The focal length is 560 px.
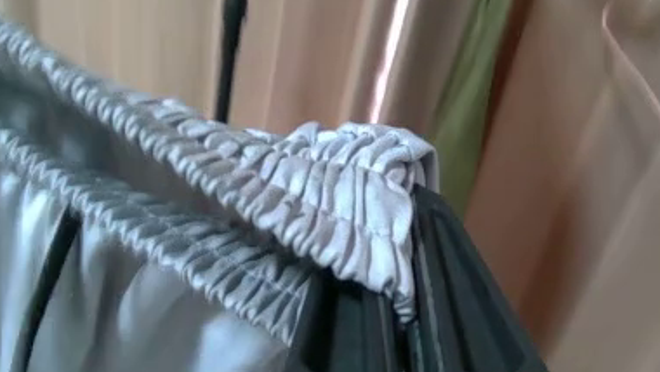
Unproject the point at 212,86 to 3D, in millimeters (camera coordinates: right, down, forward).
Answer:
(-213, -181, 1058)

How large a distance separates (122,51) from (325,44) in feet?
1.720

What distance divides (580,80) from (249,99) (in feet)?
1.881

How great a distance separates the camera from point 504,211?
2.560 ft

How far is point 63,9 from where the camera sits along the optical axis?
1222 mm

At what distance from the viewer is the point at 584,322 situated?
0.757m

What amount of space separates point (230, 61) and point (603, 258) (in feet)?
2.211

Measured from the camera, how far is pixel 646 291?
68.9 centimetres

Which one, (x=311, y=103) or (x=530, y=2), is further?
(x=311, y=103)

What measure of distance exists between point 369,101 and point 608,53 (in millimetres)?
335

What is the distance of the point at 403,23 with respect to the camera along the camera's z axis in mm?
782

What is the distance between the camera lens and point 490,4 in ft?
2.268

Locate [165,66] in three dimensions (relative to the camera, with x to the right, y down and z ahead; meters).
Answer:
(-0.313, -0.226, 1.112)

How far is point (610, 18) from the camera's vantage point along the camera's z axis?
0.622 m

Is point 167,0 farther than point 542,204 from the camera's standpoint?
Yes

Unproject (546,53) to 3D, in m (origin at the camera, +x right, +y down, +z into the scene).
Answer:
(0.259, -0.158, 0.679)

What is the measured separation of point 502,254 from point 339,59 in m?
0.369

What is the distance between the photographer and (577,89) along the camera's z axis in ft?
2.201

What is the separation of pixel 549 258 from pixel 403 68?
0.331 metres

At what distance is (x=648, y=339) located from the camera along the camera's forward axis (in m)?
0.704
